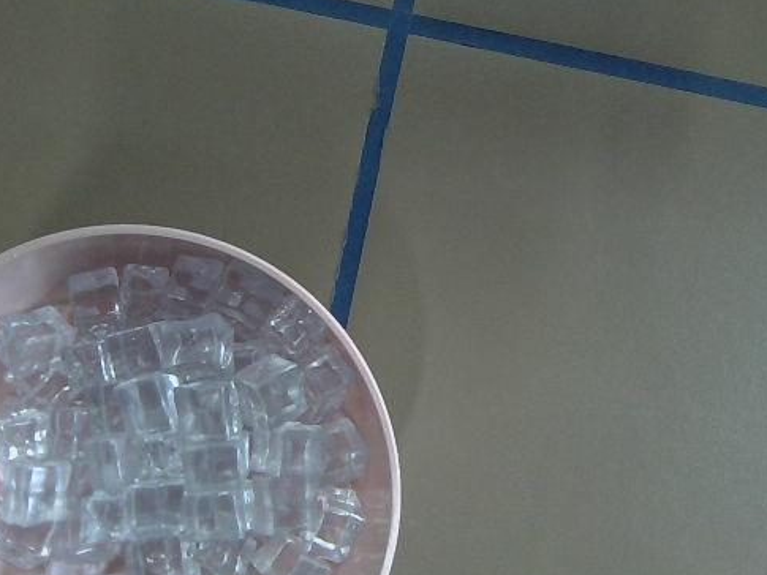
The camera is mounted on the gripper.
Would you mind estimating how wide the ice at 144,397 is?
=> Width-wise, the ice at 144,397 comes in at 2.3 cm.
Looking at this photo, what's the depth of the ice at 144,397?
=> From the lens, the ice at 144,397 is about 30.8 cm away.
